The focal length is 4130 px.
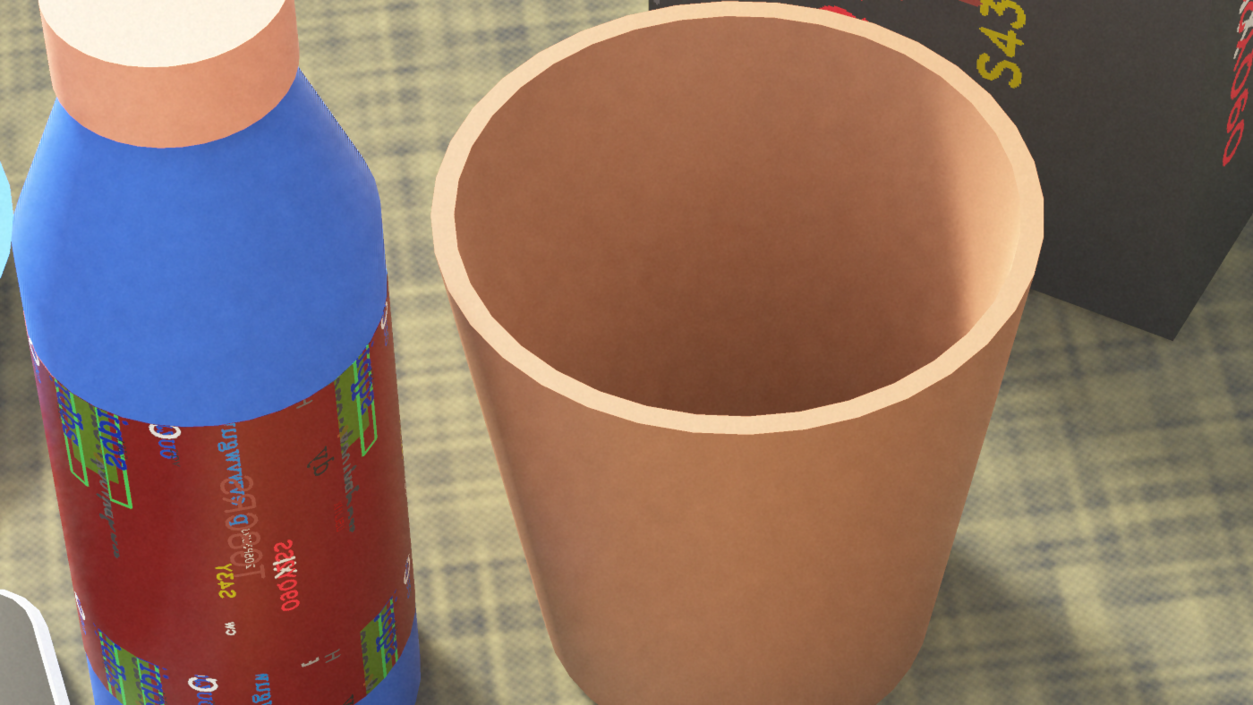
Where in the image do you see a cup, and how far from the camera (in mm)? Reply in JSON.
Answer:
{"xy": [737, 291], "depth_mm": 588}

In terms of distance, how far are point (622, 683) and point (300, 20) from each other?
0.158 m

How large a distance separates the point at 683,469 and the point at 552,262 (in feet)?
0.209

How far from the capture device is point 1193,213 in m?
0.607

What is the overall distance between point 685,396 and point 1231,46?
0.307 ft

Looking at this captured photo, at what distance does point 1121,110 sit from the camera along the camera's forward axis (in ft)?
1.957

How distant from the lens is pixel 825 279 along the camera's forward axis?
0.583 metres

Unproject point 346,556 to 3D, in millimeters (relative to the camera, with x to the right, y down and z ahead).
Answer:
(-37, 27, 540)

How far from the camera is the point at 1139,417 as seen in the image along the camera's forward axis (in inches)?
24.20

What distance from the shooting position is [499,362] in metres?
0.520

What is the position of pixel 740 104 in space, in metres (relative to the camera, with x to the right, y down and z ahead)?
(0.016, -0.034, 0.569)

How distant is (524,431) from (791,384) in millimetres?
78

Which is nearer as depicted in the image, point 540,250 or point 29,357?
point 540,250

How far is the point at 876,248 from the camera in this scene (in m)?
0.575

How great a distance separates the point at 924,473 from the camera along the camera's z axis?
531 mm

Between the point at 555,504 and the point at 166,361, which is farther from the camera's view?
the point at 555,504

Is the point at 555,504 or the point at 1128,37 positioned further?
the point at 1128,37

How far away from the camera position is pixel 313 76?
0.669m
